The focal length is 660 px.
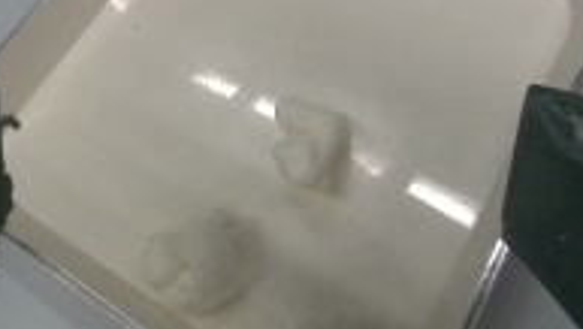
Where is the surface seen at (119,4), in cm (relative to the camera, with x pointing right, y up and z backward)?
(-5.9, 5.5, -21.5)

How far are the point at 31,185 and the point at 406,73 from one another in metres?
0.113

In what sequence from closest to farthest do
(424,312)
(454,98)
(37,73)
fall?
(424,312), (454,98), (37,73)

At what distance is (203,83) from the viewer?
195mm

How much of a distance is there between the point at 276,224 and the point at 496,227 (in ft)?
0.170

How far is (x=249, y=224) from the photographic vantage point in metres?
0.172

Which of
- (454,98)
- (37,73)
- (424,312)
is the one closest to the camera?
(424,312)

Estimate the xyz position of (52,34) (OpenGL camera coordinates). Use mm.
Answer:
(-78, 42, -203)

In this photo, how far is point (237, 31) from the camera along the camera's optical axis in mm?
202

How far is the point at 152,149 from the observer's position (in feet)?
0.615

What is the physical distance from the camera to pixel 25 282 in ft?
0.580

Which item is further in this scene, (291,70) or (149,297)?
(291,70)

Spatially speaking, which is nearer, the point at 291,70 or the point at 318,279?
the point at 318,279

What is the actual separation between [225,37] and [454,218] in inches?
3.39

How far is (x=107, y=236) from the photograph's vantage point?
0.178m

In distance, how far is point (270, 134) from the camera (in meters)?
0.184

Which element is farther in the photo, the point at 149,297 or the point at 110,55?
the point at 110,55

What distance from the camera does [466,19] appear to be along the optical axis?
7.46 inches

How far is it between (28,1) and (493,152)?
0.542ft

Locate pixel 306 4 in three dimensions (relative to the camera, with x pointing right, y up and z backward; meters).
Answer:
(0.004, 0.049, -0.201)

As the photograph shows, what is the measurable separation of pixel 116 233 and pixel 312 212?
0.176 feet

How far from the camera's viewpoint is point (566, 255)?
93 mm

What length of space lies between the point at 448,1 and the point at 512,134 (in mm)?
45
